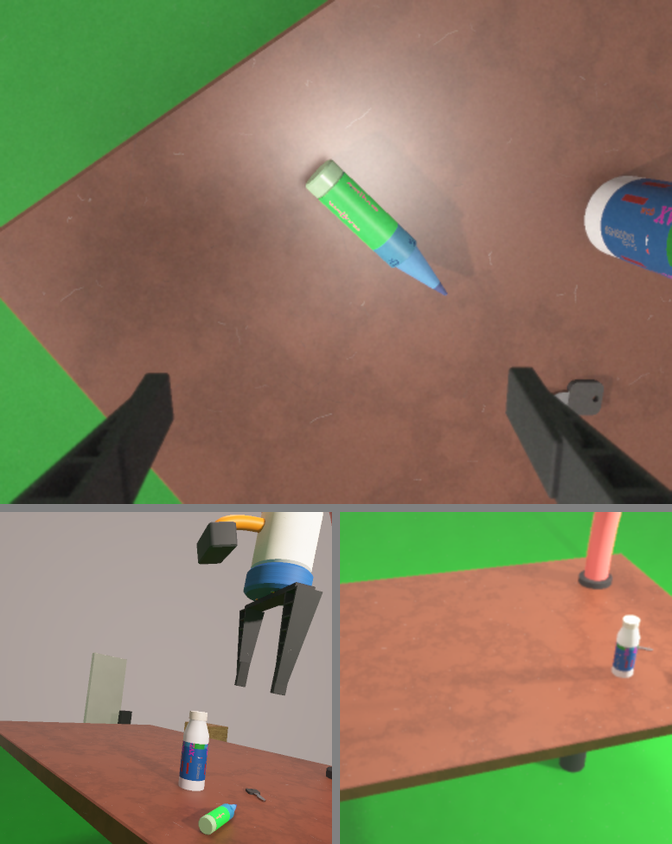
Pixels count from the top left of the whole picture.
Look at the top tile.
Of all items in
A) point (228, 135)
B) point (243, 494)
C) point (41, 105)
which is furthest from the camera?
point (41, 105)

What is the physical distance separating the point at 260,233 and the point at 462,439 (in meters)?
0.16

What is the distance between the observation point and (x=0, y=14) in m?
0.87

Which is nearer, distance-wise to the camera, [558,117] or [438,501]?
[558,117]

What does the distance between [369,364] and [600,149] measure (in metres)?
0.16

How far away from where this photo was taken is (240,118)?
0.28 meters

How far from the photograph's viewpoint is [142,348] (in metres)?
0.29

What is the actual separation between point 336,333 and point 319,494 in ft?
0.31

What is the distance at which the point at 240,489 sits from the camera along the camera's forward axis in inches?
12.51

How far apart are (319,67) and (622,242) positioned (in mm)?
164

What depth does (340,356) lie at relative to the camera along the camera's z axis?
0.31 m

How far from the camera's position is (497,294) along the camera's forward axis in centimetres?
31.1

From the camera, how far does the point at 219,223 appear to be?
0.28 m

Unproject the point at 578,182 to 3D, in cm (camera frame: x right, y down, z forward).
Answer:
(12.4, -3.5, 30.3)

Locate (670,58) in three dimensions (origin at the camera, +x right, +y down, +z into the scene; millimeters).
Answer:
(167, -97, 294)

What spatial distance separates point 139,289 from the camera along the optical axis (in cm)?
28.8
